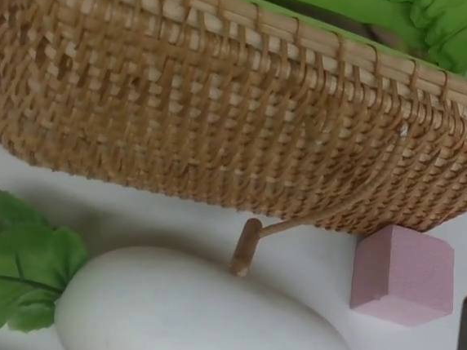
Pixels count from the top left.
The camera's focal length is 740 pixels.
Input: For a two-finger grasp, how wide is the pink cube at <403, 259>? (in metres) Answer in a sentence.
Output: In reality, the pink cube at <403, 259> is 0.05 metres wide.
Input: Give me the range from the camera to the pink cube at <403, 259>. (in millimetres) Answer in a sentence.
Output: Seen from the camera, the pink cube at <403, 259> lies at a depth of 345 millimetres.
